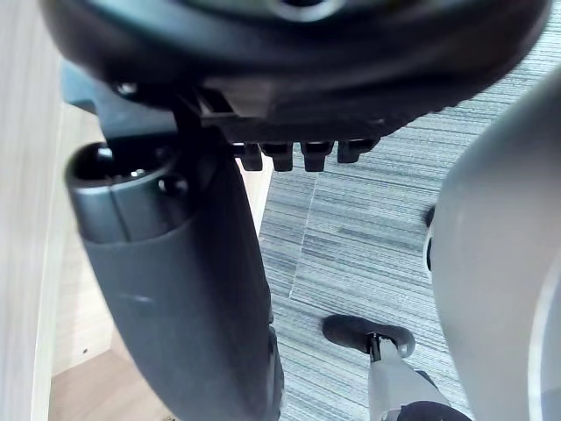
Estimate the camera's range to the point at (205, 360). (Unit: cm)
7.1
i need the depth for the point at (38, 64)
(Unit: cm)
26.2
Please tell me the depth of the point at (43, 399) as seen from the camera. (Unit: cm)
30.4
What distance is there between the point at (43, 399) and the point at (507, 342)? (Unit: cm)
45.9
Camera-wise, the point at (238, 71) or the point at (507, 342), which is closer?
point at (238, 71)
How far away from the viewer does the point at (480, 323) sit? (Unit: cm)
13.3
Along the viewing direction, how far away is the point at (358, 280)? (Unit: cm)
59.7
Estimate how far the point at (38, 64) lies from the point at (238, 71) in the physical scene. (Unit: cm)
34.9
